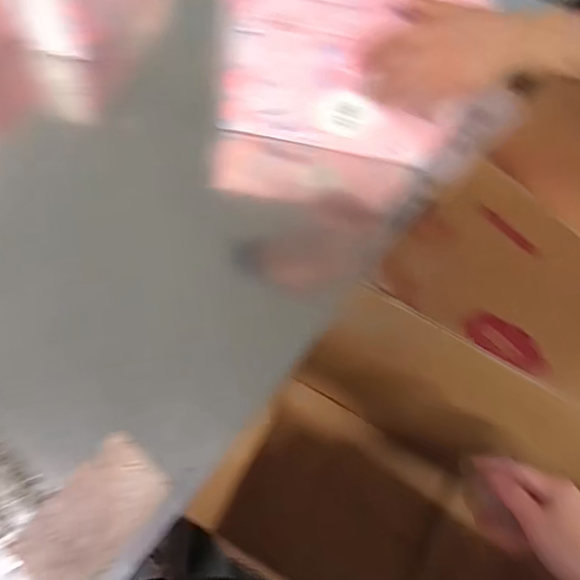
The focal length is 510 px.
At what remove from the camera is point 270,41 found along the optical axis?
1.672ft

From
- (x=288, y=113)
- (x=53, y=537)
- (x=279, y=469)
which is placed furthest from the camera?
(x=279, y=469)

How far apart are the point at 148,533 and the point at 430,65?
502 mm

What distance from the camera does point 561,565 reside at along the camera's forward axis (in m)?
0.43

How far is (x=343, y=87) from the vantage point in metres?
0.54

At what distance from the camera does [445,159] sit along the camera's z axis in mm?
626

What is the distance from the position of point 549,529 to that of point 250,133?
487mm

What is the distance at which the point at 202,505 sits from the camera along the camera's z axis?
0.51 m

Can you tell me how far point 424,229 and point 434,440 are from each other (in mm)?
302

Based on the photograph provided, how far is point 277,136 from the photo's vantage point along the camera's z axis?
602 mm

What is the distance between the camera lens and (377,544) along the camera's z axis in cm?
78.6

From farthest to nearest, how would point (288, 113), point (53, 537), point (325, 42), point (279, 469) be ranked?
point (279, 469)
point (288, 113)
point (325, 42)
point (53, 537)

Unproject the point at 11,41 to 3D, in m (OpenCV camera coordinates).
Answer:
(-0.356, -0.316, 0.598)

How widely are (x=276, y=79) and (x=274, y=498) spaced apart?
1.932ft

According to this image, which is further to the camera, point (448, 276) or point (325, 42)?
point (448, 276)

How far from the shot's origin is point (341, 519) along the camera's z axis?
0.79m

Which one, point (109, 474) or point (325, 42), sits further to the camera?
point (325, 42)

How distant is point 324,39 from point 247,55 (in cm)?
8.1

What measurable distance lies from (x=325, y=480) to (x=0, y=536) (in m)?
0.49

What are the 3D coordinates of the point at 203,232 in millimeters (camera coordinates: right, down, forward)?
(-192, -126, 1066)

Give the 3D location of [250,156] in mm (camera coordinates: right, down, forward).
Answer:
(-63, -194, 724)

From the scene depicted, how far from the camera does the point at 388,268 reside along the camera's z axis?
86.7 cm
